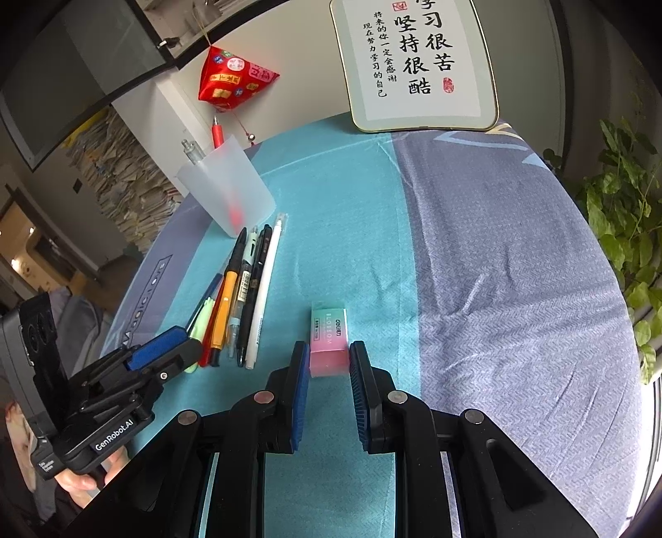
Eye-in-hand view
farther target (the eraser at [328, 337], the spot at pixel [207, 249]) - the spot at pixel [207, 249]
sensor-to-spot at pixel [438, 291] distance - 14.1 centimeters
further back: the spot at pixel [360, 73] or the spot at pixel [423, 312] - the spot at pixel [360, 73]
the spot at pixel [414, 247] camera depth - 16.7 centimeters
